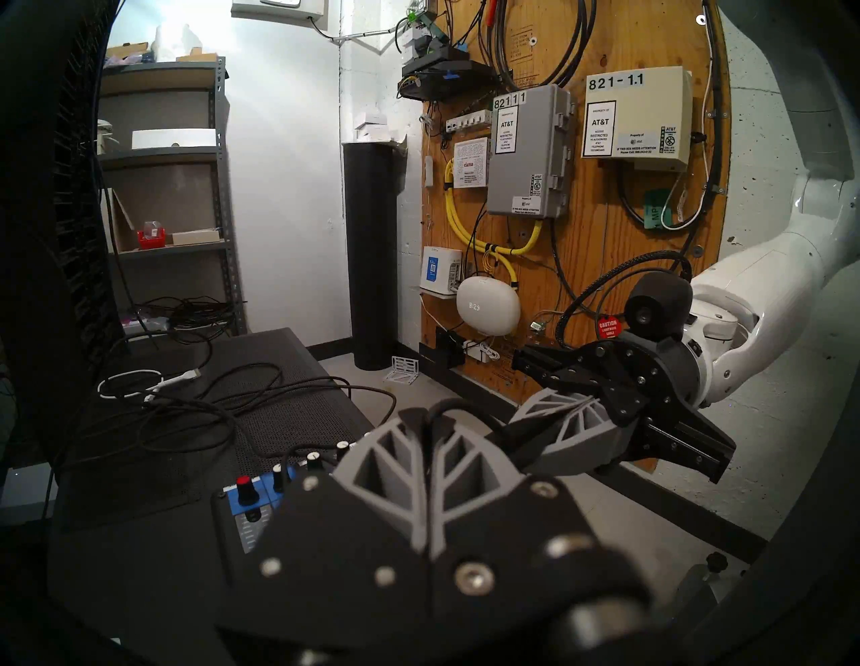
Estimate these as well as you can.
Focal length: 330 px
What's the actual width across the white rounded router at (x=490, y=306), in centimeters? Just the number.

27.0

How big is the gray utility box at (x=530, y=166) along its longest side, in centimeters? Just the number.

36.9

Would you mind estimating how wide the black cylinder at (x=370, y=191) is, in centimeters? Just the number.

26.9

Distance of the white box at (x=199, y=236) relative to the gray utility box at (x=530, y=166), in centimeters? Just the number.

127.0

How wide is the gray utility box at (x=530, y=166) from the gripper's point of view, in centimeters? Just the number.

25.1

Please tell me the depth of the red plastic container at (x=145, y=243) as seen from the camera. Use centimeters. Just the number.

109.7

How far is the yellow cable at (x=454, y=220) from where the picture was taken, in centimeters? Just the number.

140.9

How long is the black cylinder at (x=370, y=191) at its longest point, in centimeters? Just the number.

124.0

